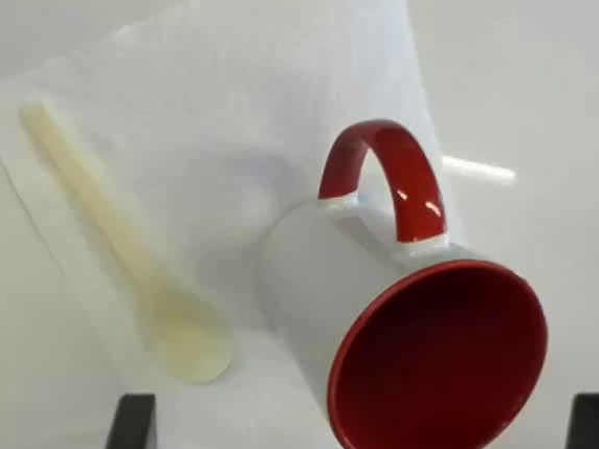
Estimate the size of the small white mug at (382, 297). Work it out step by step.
Real size ~ 12.7 cm
Opposite edges: (307, 201), (493, 439)
Size in pixels = sqrt((493 - 307)**2 + (439 - 201)**2) = 302 px
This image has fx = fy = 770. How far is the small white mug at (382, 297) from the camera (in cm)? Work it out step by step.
Distance = focal length * real size / size in pixels = 770 * 12.7 / 302 = 32.4 cm
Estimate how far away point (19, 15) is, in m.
0.289
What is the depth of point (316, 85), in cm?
33.0
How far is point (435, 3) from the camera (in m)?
0.329
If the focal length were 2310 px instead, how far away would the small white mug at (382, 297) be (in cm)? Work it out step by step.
Distance = focal length * real size / size in pixels = 2310 * 12.7 / 302 = 97.1 cm
